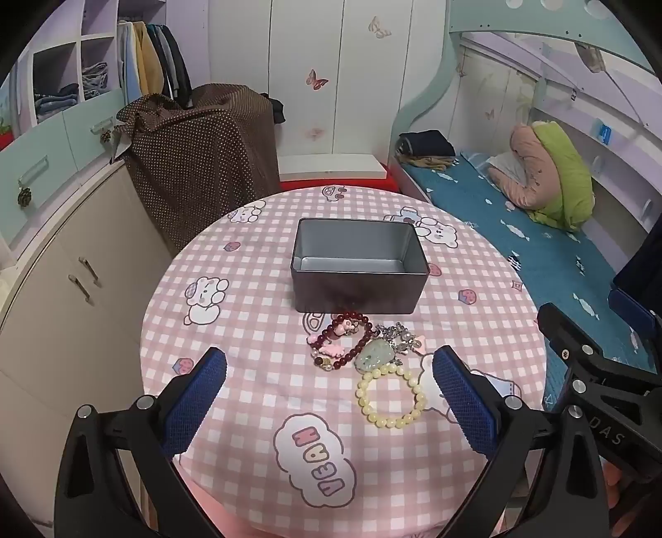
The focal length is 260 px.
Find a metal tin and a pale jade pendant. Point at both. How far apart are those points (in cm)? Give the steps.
Metal tin: pixel (348, 264), depth ≈ 35.6 cm
Pale jade pendant: pixel (377, 351), depth ≈ 25.7 cm
Offset in the image plane ≈ 10.0 cm
Depth offset = 35.6 − 25.7 = 9.9 cm
Total distance = √(offset in the image plane² + depth offset²) = √(10.0² + 9.9²) = 14.1 cm
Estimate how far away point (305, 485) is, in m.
0.167
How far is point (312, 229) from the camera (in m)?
0.324
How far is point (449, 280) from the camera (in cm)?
34.3
